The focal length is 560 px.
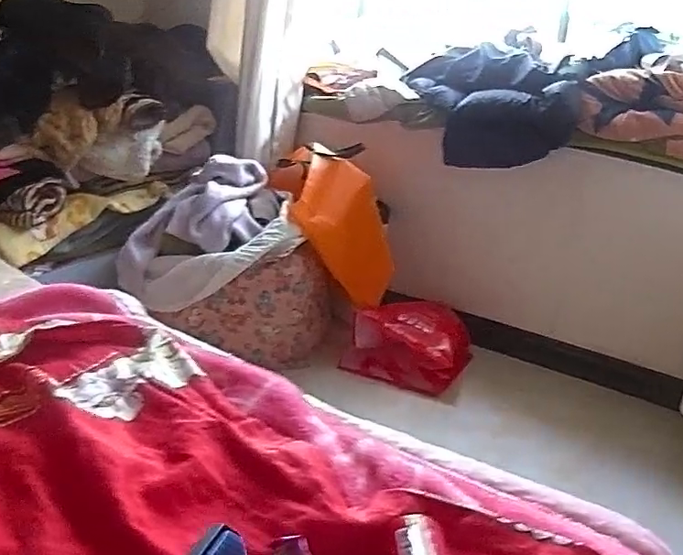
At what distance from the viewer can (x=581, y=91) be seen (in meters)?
1.312

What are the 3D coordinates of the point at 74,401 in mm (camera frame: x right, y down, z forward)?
(-238, 95, 448)

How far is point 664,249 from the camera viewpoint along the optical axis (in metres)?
1.267

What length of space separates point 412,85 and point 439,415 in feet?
3.337

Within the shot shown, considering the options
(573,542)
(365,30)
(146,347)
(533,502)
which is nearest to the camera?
(573,542)

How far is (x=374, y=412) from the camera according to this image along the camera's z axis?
1.362 m

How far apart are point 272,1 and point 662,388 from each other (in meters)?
1.665

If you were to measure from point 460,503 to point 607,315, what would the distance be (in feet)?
4.108

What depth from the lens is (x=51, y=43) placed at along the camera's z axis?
1.414 meters

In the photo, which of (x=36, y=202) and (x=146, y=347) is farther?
(x=36, y=202)

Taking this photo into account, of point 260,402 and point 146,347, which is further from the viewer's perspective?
point 146,347

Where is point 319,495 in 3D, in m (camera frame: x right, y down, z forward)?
(-0.017, 0.132, 0.332)

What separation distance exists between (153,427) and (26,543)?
143mm

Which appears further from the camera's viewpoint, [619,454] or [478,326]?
[478,326]

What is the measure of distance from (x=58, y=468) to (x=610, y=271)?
1.381m

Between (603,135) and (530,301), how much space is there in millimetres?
524

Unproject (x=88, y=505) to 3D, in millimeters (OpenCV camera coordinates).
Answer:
(-169, 133, 315)

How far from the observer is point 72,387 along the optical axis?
0.471m

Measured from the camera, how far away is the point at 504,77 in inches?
57.50

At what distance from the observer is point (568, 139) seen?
133.8 cm

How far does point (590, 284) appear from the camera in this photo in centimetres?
142.3

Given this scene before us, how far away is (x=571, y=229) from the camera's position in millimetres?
1416

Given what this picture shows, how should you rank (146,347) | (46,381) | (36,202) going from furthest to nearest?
(36,202) → (146,347) → (46,381)
